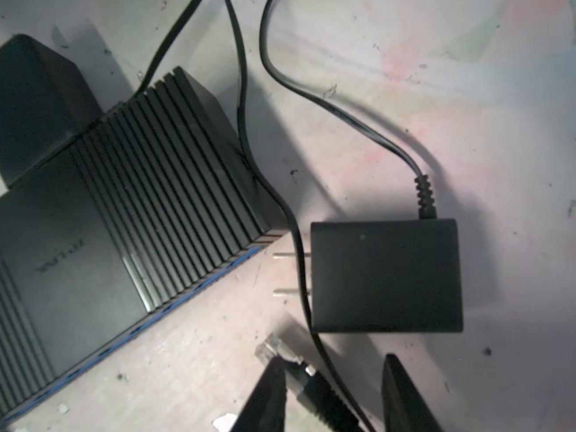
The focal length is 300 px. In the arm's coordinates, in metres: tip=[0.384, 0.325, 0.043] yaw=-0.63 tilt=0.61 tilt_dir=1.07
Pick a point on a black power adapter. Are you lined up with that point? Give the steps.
Black power adapter: pixel (385, 268)
Where the gripper would land if lowered straight down: (332, 343)
Error right in the image: about 0.020 m
Error up in the image: about 0.029 m
Image right, in the arm's axes = (cos(yaw), sin(yaw)) = (cos(-0.63), sin(-0.63)) = (0.808, -0.589)
Image up, in the arm's axes = (-sin(yaw), cos(yaw)) = (0.589, 0.808)
Move = error right * image right + error up * image up = 0.020 * (0.808, -0.589) + 0.029 * (0.589, 0.808) = (0.033, 0.012) m
Target = tip + move = (0.384, 0.325) + (0.033, 0.012) = (0.417, 0.337) m
Length of the move = sqrt(0.033^2 + 0.012^2) = 0.035 m
Lined up (within 0.02 m)? 0.035 >= 0.02, so no
